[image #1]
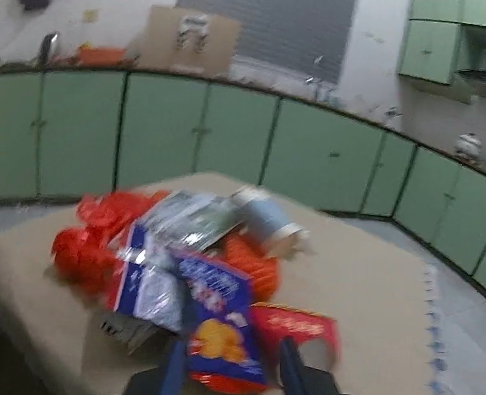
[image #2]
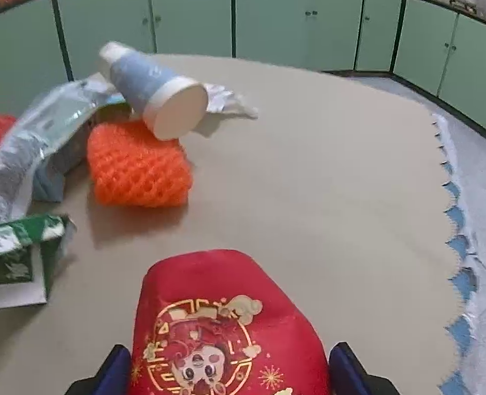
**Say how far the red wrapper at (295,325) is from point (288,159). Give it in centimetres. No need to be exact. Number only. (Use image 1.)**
181

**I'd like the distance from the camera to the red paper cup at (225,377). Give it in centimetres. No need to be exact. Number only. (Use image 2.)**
9

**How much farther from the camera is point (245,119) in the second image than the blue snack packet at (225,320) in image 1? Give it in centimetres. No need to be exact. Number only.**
10

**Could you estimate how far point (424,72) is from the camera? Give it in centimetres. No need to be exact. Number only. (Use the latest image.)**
197

